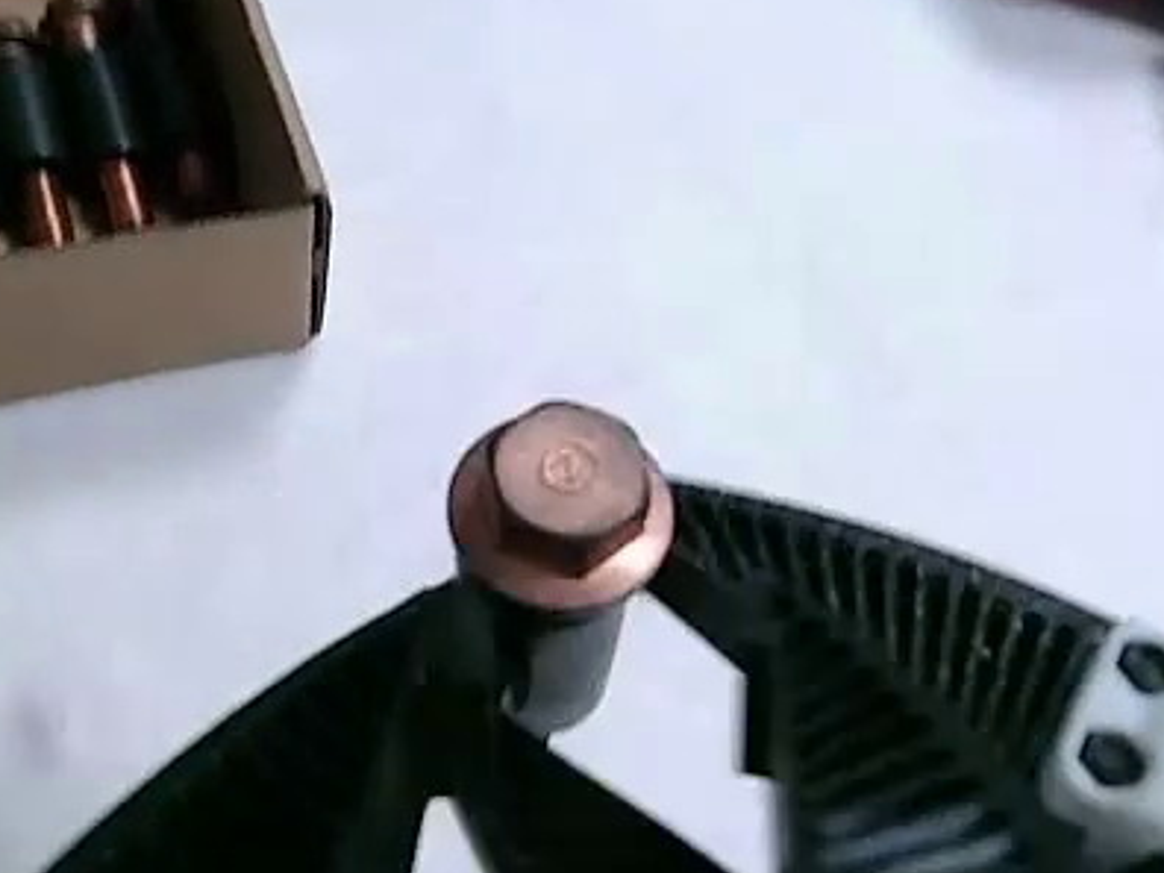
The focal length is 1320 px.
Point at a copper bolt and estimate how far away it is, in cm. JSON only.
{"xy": [559, 507], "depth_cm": 11.8}
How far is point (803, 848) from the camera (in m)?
0.09
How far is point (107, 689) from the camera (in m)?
0.26
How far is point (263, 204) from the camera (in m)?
0.31
